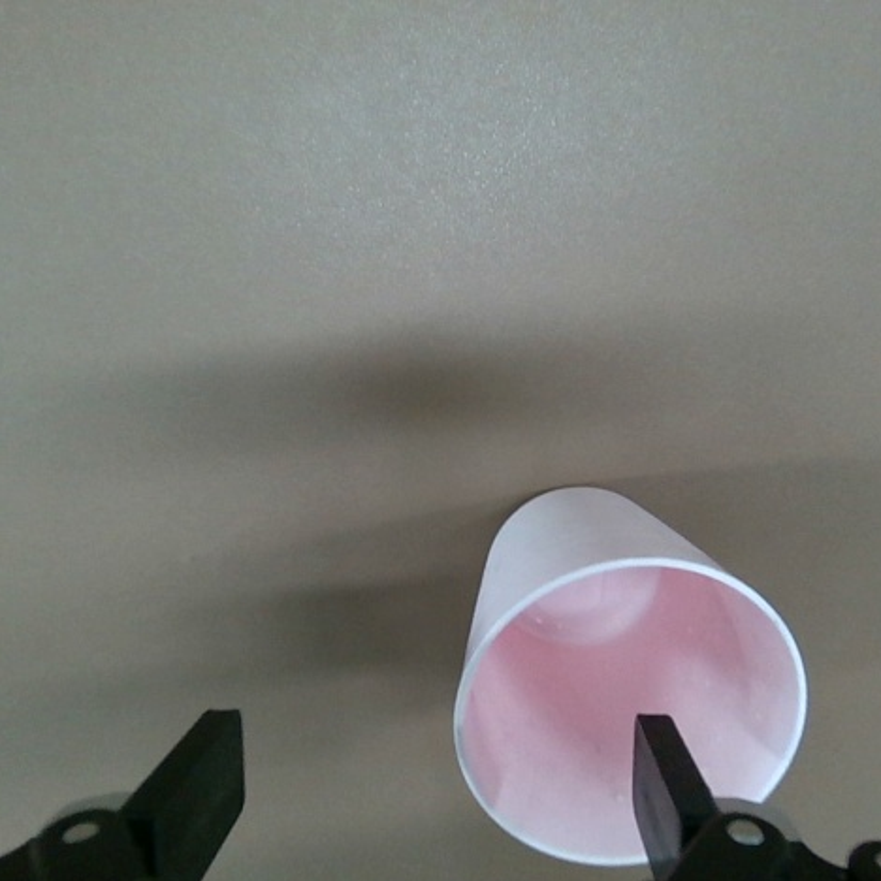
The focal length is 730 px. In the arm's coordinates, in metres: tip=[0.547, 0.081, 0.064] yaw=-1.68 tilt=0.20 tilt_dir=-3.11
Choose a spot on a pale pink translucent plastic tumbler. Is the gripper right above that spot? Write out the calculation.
Pale pink translucent plastic tumbler: at (607, 622)
Where the gripper would land: (446, 592)
Error right in the image: about 0.052 m
Error up in the image: about -0.012 m
Image right, in the arm's axes = (cos(yaw), sin(yaw)) = (cos(-1.68), sin(-1.68)) = (-0.109, -0.994)
Image up, in the arm's axes = (-sin(yaw), cos(yaw)) = (0.994, -0.109)
Move = error right * image right + error up * image up = 0.052 * (-0.109, -0.994) + (-0.012) * (0.994, -0.109) = (-0.018, -0.050) m
Goal = tip + move = (0.547, 0.081) + (-0.018, -0.050) = (0.529, 0.031) m
Length of the move = sqrt((-0.018)^2 + (-0.050)^2) = 0.053 m
Lined up (within 0.02 m)? 0.053 >= 0.02, so no
